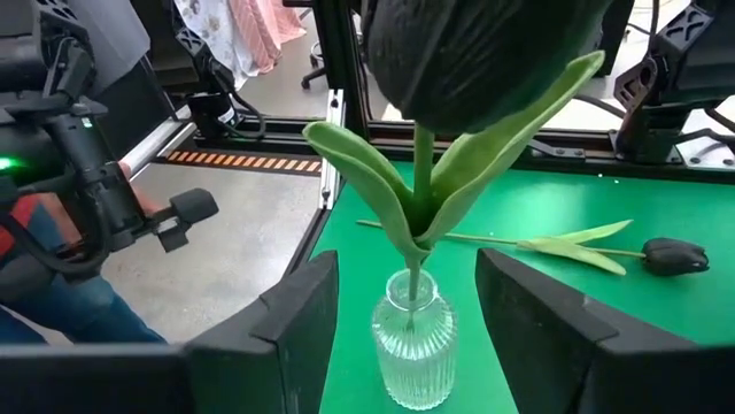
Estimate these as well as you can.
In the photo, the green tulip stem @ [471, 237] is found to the right of the gripper.
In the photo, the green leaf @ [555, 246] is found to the right of the gripper.
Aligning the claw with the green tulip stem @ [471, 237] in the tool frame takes 10.3 centimeters right and 12.0 centimeters down.
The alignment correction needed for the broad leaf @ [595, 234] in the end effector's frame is 22.1 centimeters right and 10.5 centimeters down.
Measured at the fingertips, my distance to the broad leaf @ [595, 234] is 34.6 centimeters.
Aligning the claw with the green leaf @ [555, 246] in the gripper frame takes 18.0 centimeters right and 11.7 centimeters down.
